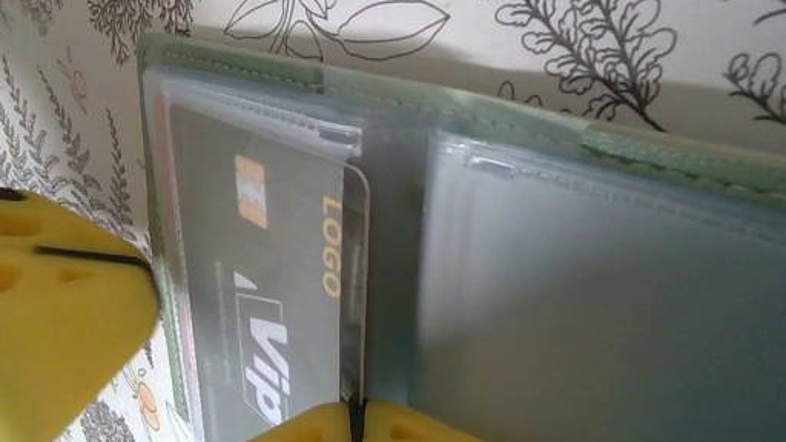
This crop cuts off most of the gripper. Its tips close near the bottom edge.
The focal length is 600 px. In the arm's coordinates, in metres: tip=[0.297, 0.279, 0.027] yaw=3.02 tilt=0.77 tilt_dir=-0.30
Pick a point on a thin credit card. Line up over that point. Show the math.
Thin credit card: pixel (274, 260)
Where the gripper would land: (389, 408)
Gap right in the picture ~ -0.029 m
Gap up in the picture ~ 0.020 m
Picture right, in the arm's axes = (cos(yaw), sin(yaw)) = (cos(3.02), sin(3.02)) = (-0.993, 0.121)
Picture up, in the arm's axes = (-sin(yaw), cos(yaw)) = (-0.121, -0.993)
Move = gap right * picture right + gap up * picture up = -0.029 * (-0.993, 0.121) + 0.020 * (-0.121, -0.993) = (0.026, -0.023) m
Target = tip + move = (0.297, 0.279) + (0.026, -0.023) = (0.323, 0.256) m
Length of the move = sqrt(0.026**2 + (-0.023)**2) = 0.035 m
Lined up already (within 0.02 m)? 0.035 >= 0.02, so no
